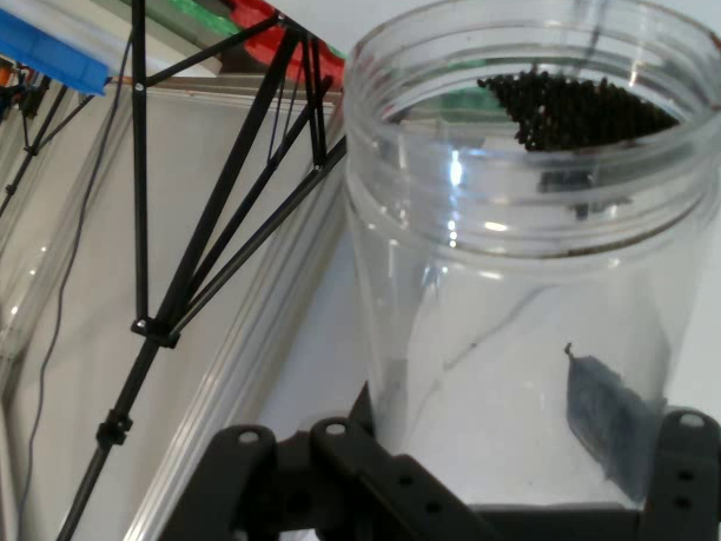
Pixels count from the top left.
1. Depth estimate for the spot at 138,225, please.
It's roughly 0.894 meters from the lens.
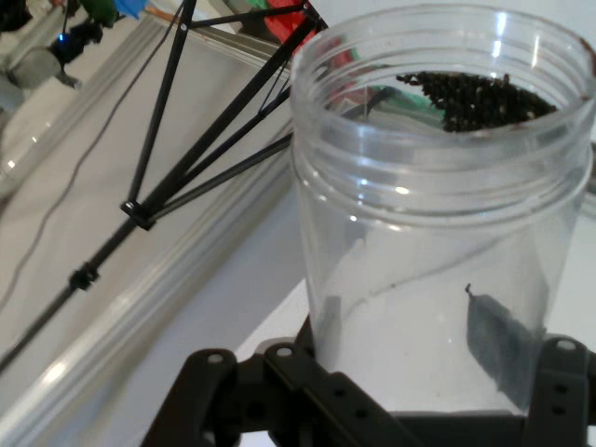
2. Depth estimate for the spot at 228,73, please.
It's roughly 1.717 meters from the lens.
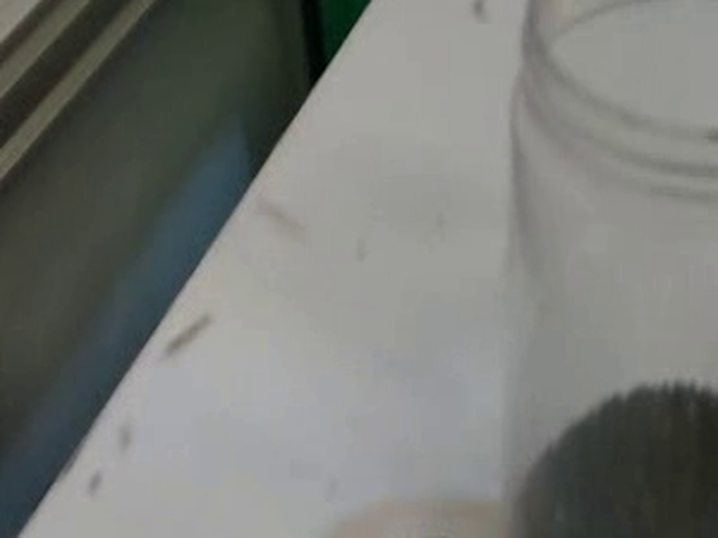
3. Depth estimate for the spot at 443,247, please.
It's roughly 0.453 meters from the lens.
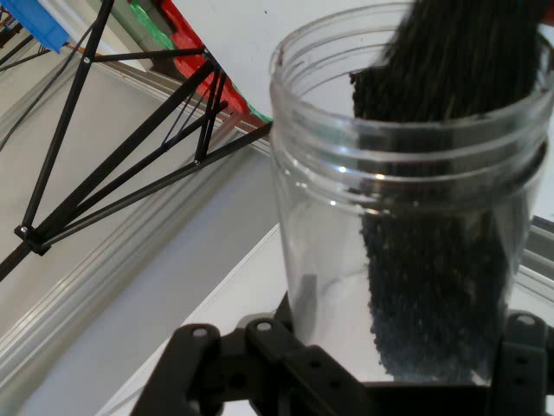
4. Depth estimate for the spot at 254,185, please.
It's roughly 1.073 meters from the lens.
